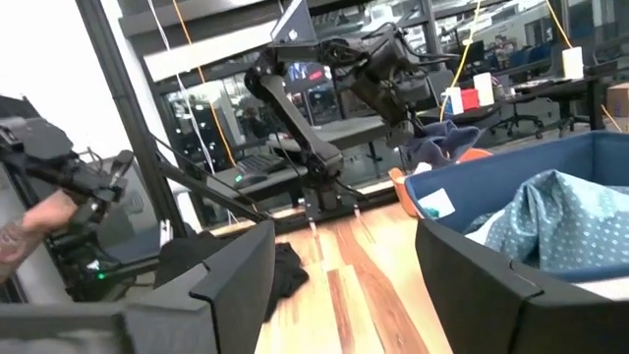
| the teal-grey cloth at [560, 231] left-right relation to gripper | right |
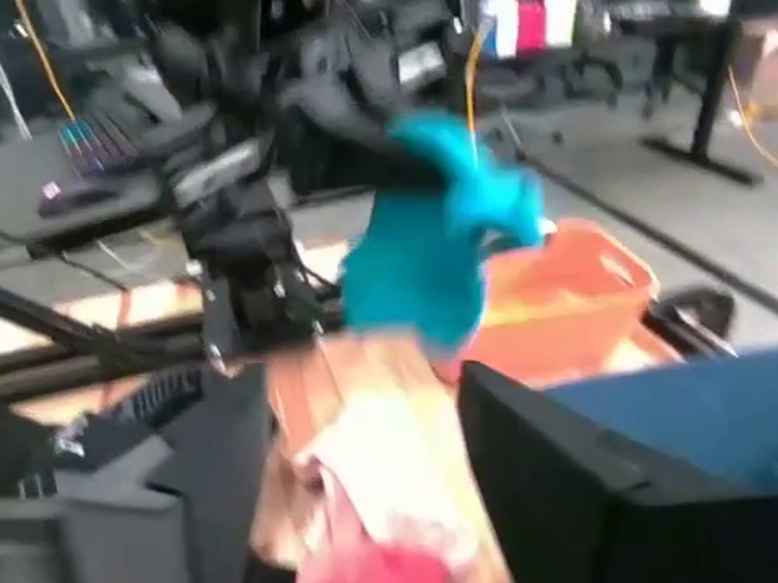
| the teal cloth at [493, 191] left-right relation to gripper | right |
